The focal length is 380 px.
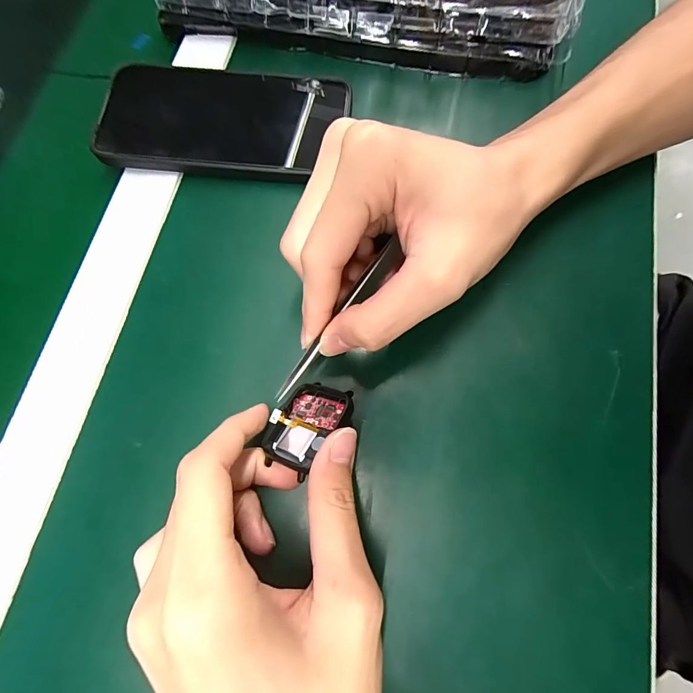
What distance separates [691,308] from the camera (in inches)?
15.04

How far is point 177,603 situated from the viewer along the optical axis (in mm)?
113

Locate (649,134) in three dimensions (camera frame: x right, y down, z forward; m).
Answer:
(0.162, -0.113, 0.201)

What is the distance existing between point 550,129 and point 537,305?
0.293 ft

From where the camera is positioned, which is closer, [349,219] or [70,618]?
[349,219]

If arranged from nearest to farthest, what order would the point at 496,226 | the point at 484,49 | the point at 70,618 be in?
the point at 496,226 → the point at 70,618 → the point at 484,49

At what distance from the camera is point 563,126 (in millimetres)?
184

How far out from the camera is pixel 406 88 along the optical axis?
276 mm

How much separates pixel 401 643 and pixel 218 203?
0.266m

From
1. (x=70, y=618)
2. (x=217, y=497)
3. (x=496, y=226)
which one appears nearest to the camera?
(x=217, y=497)

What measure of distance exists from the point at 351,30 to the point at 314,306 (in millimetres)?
214

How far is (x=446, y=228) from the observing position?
154mm

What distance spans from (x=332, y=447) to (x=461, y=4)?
279 millimetres

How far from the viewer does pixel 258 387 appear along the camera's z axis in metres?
0.273

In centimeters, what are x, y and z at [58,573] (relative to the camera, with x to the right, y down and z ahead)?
(-14.8, 11.7, 19.3)

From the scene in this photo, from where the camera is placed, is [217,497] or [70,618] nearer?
[217,497]

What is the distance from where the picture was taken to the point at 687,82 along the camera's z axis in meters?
0.194

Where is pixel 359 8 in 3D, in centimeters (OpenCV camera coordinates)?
(0.8, -22.0, 24.5)

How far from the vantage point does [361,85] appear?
278 millimetres

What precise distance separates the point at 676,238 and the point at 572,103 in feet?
3.983

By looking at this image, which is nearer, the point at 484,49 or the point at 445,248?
the point at 445,248

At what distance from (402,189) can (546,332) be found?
4.81 inches

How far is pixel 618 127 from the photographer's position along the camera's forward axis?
0.619 feet
